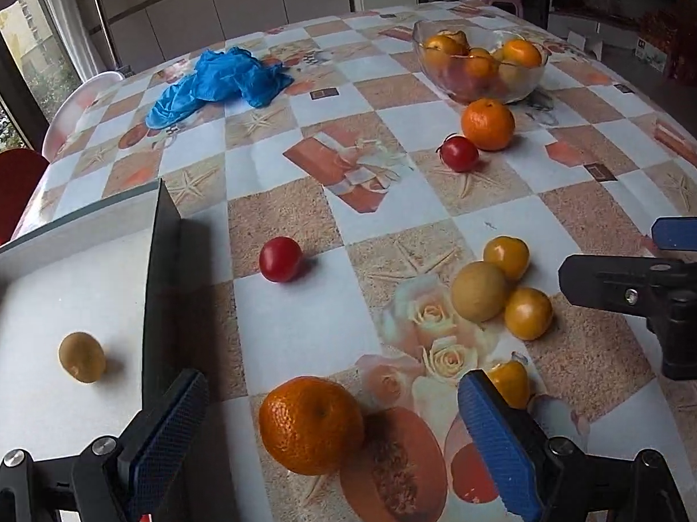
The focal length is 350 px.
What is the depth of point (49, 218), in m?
0.26
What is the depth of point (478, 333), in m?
0.15
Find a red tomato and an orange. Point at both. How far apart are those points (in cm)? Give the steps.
Red tomato: at (279, 256), depth ≈ 16.9 cm
Orange: at (311, 421), depth ≈ 10.8 cm
Offset in the image plane ≈ 6.0 cm
Depth offset = 16.9 - 10.8 = 6.1 cm
Total distance = sqrt(offset in the image plane^2 + depth offset^2) = sqrt(6.0^2 + 6.1^2) = 8.6 cm
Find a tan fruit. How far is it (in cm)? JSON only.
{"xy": [82, 357], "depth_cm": 13.9}
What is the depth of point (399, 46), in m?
0.36
